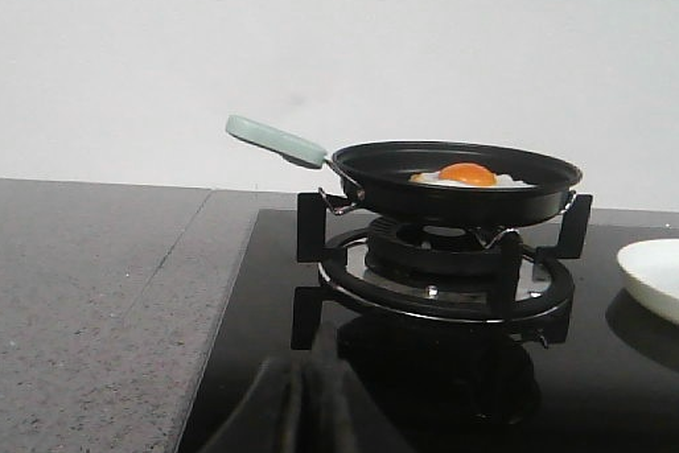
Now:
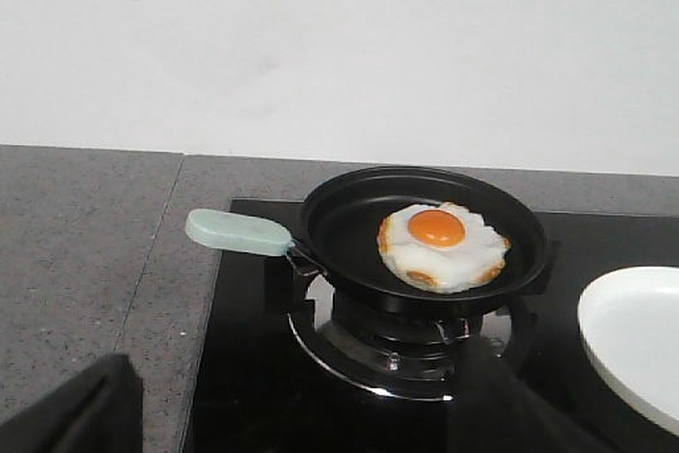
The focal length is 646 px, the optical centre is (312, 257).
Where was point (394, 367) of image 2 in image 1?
[432, 296]
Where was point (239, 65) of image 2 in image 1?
[268, 101]
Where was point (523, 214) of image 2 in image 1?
[549, 161]
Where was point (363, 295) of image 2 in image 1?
[400, 199]
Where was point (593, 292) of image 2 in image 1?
[630, 253]
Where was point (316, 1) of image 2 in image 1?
[340, 40]
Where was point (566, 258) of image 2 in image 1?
[596, 250]
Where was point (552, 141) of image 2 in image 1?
hidden
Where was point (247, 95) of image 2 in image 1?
hidden
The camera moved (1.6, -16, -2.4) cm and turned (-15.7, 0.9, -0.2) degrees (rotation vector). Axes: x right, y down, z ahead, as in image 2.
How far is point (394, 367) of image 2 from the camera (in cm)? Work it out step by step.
Match in image 1: (432, 296)
Lens distortion: small
Corrected for the turn = (432, 296) rotated by (15.7, -0.9, 0.2) degrees = (424, 117)
Shift in y = 117 - 367 = -250 px
Pixels from centre = 117 - 257 = -140 px
Depth = (focal length * move down - pixels from centre * move ahead) / shift = (646 * (-16) - (-140) * (-2.4)) / (-250) = (-10336 - 336) / (-250) = -10672 / (-250) = 42.7 cm
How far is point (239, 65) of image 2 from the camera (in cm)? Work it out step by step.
Match in image 1: (268, 101)
Lens distortion: small
Corrected for the turn = (268, 101) rotated by (15.7, -0.9, 0.2) degrees = (253, -106)
Shift in y = -106 - 65 = -171 px
Pixels from centre = -106 - 257 = -363 px
Depth = (focal length * move down - pixels from centre * move ahead) / shift = (646 * (-16) - (-363) * (-2.4)) / (-171) = (-10336 - 871.2) / (-171) = -11207.2 / (-171) = 65.5 cm
